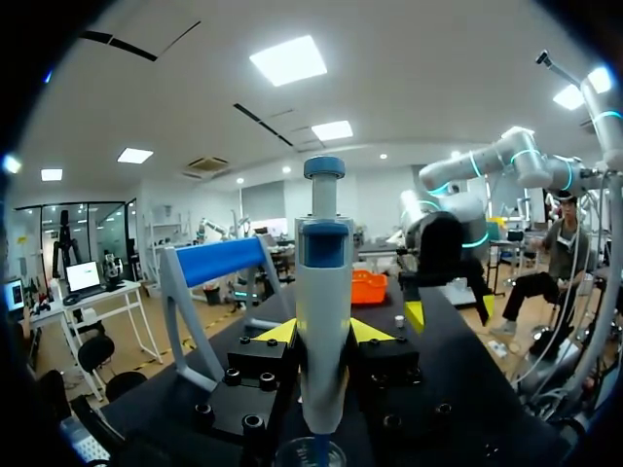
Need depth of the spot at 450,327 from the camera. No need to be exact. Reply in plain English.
In this image, the depth of the spot at 450,327 is roughly 44 cm.
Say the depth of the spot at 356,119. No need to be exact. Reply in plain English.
The distance between the lens and the spot at 356,119 is 272 cm.
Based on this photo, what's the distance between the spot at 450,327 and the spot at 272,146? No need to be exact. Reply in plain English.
Straight-line distance, the spot at 450,327 to the spot at 272,146: 389 cm.
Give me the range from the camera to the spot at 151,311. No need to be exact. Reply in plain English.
In camera coordinates, the spot at 151,311 has a depth of 231 cm.
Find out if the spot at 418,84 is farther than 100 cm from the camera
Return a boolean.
true
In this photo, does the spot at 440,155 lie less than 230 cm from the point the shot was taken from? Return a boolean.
false
